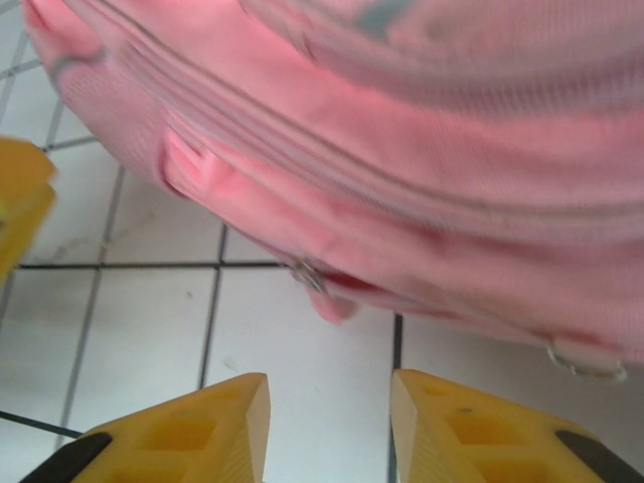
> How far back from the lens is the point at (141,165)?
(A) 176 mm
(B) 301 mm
A
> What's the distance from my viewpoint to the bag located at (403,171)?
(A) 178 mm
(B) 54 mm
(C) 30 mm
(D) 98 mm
D
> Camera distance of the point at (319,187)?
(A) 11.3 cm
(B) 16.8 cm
A
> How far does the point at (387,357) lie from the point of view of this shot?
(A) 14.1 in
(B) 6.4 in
B
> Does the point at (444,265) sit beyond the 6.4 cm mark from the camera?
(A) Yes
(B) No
A
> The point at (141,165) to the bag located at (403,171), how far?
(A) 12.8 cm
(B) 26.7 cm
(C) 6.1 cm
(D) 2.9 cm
A
